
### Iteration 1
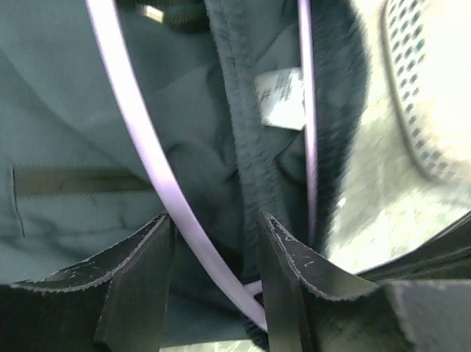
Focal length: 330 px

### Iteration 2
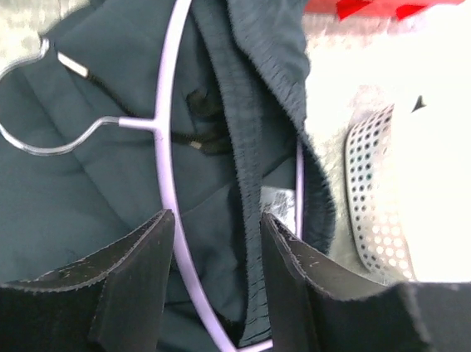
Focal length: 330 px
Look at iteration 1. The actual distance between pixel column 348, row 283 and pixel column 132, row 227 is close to 14.2 cm.
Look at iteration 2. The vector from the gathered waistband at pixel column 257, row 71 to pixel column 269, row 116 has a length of 3.5 cm.

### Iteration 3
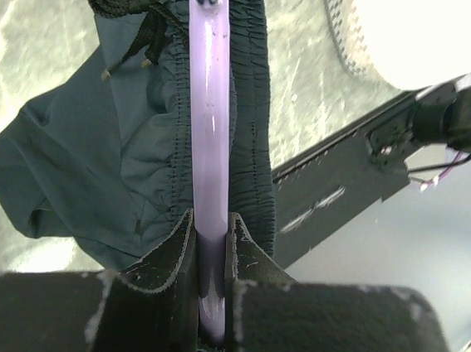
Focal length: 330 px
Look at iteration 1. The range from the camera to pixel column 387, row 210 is 28.9 cm.

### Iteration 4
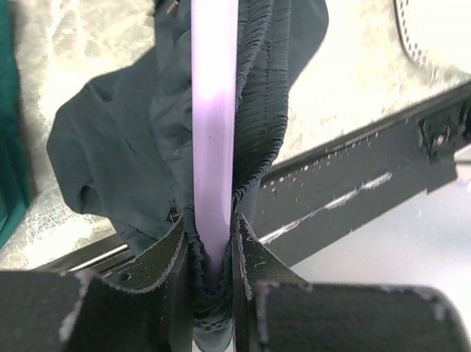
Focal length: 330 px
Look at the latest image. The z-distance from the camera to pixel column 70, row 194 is 32.1 cm.
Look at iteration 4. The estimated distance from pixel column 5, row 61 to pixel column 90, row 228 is 18.4 cm.
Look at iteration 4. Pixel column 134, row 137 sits 34.5 cm from the camera.
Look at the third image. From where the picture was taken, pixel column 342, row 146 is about 48.1 cm away.
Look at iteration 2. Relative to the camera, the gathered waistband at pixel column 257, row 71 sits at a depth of 23.0 cm.
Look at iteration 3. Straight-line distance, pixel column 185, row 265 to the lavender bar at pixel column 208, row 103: 4.9 cm.
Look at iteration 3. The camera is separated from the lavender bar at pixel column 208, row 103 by 10.0 cm.
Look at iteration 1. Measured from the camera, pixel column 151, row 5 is 17.5 cm away.
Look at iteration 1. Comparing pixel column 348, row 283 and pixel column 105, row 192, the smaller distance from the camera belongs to pixel column 348, row 283.
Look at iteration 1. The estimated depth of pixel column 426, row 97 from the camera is 26.4 cm.
